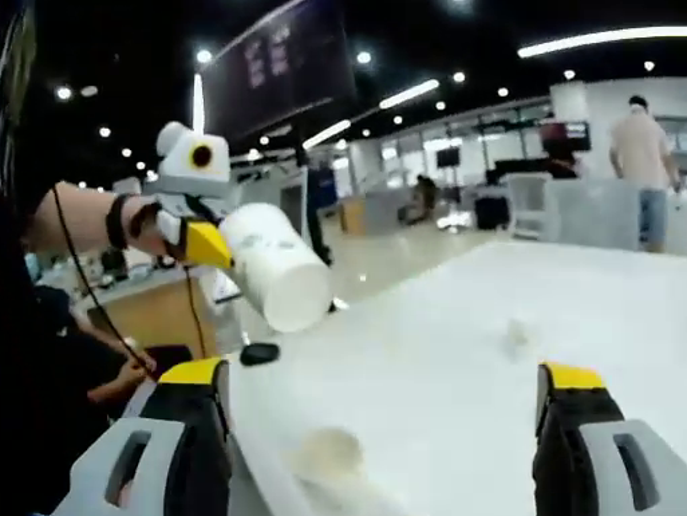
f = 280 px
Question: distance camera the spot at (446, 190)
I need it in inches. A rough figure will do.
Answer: Depth: 223 in.

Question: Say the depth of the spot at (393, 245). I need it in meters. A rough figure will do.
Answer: It's about 4.66 m away.

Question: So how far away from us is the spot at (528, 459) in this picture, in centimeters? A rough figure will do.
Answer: Approximately 22 cm.

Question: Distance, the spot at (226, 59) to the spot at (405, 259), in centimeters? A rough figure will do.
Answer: They're about 349 cm apart.

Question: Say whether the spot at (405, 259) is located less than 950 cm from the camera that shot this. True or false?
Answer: True.

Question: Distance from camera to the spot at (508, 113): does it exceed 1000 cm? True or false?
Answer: False.

